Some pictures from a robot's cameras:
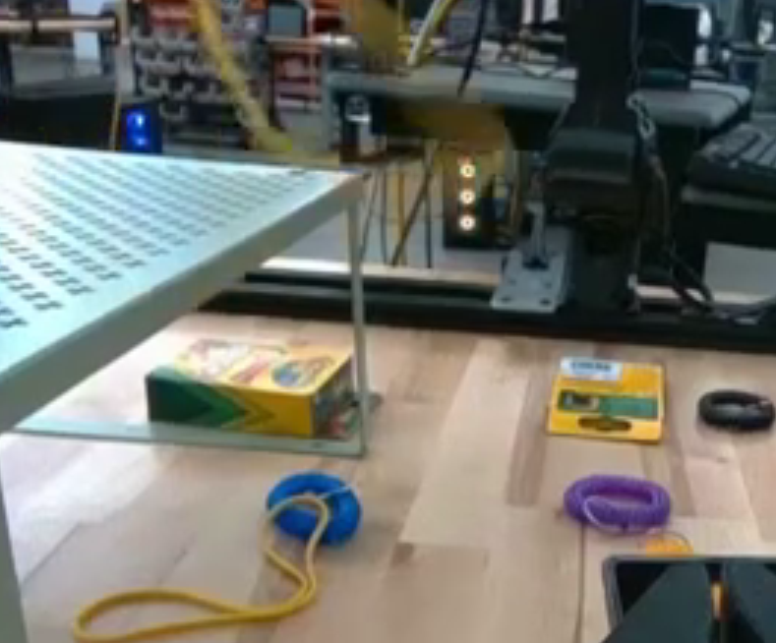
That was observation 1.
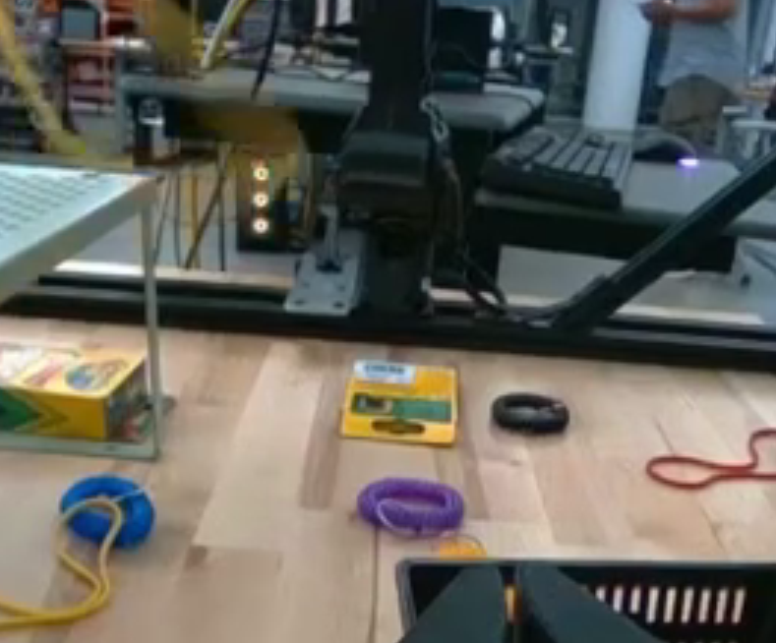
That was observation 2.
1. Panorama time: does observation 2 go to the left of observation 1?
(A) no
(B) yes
A
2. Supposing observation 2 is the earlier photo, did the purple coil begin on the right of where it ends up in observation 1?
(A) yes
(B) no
B
